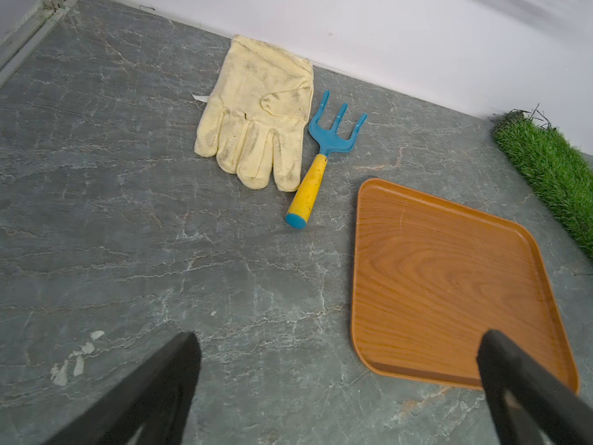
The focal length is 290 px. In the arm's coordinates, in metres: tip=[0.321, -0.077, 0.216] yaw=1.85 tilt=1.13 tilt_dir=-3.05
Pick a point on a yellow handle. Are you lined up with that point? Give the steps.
Yellow handle: pixel (299, 212)
Where the gripper would land if it went straight down: (249, 385)
Gap right in the picture ≈ 0.027 m
Gap up in the picture ≈ 0.151 m
Picture right, in the arm's axes = (cos(yaw), sin(yaw)) = (cos(1.85), sin(1.85)) = (-0.276, 0.961)
Picture up, in the arm's axes = (-sin(yaw), cos(yaw)) = (-0.961, -0.276)
Move = gap right * picture right + gap up * picture up = 0.027 * (-0.276, 0.961) + 0.151 * (-0.961, -0.276) = (-0.153, -0.016) m
Goal = tip + move = (0.321, -0.077) + (-0.153, -0.016) = (0.168, -0.093) m
Length of the move = sqrt((-0.153)^2 + (-0.016)^2) = 0.154 m
Lined up (within 0.02 m)? 0.154 >= 0.02, so no
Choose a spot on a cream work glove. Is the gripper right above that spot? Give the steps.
Cream work glove: pixel (259, 102)
Where the gripper would land if it went straight down: (249, 385)
Gap right in the picture ≈ -0.039 m (measured in the arm's xy plane; from this camera angle, the point appears right of the landing spot)
Gap up in the picture ≈ 0.309 m
Picture right, in the arm's axes = (cos(yaw), sin(yaw)) = (cos(1.85), sin(1.85)) = (-0.276, 0.961)
Picture up, in the arm's axes = (-sin(yaw), cos(yaw)) = (-0.961, -0.276)
Move = gap right * picture right + gap up * picture up = -0.039 * (-0.276, 0.961) + 0.309 * (-0.961, -0.276) = (-0.286, -0.123) m
Goal = tip + move = (0.321, -0.077) + (-0.286, -0.123) = (0.035, -0.200) m
Length of the move = sqrt((-0.286)^2 + (-0.123)^2) = 0.311 m
Lined up (within 0.02 m)? 0.311 >= 0.02, so no
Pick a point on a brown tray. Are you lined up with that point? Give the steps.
Brown tray: pixel (449, 267)
Where the gripper would land if it went straight down: (249, 385)
Gap right in the picture ≈ 0.237 m
Gap up in the picture ≈ 0.127 m
Picture right, in the arm's axes = (cos(yaw), sin(yaw)) = (cos(1.85), sin(1.85)) = (-0.276, 0.961)
Picture up, in the arm's axes = (-sin(yaw), cos(yaw)) = (-0.961, -0.276)
Move = gap right * picture right + gap up * picture up = 0.237 * (-0.276, 0.961) + 0.127 * (-0.961, -0.276) = (-0.187, 0.193) m
Goal = tip + move = (0.321, -0.077) + (-0.187, 0.193) = (0.134, 0.116) m
Length of the move = sqrt((-0.187)^2 + 0.193^2) = 0.269 m
Lined up (within 0.02 m)? 0.269 >= 0.02, so no
